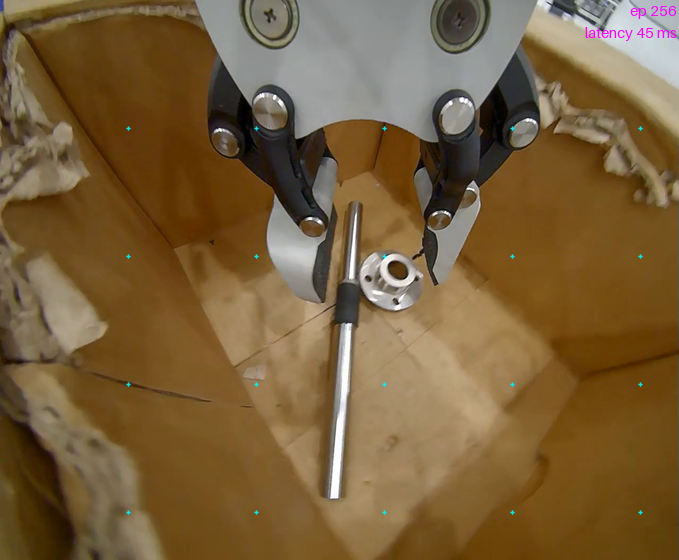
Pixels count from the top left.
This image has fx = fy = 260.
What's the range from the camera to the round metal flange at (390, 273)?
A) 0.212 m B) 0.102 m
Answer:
A)
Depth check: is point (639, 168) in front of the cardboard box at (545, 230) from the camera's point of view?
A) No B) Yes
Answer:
B)
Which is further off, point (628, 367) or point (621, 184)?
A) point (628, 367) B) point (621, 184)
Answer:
A)
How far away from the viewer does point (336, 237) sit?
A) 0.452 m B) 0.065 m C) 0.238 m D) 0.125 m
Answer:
C)
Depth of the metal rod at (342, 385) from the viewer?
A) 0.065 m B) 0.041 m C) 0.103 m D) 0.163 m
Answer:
D)
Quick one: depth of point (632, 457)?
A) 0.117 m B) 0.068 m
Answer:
A)
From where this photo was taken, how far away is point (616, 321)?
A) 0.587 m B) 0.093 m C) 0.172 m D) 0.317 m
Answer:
C)
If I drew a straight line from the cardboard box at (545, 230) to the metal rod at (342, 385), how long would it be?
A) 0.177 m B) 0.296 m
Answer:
A)
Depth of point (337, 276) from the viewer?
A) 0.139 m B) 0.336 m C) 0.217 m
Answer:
C)
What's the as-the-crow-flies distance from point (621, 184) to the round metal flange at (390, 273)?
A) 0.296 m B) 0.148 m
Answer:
B)
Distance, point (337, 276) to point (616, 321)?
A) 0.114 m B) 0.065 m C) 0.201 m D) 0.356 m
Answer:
C)
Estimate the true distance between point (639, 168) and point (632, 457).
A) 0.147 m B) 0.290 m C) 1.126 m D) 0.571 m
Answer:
A)
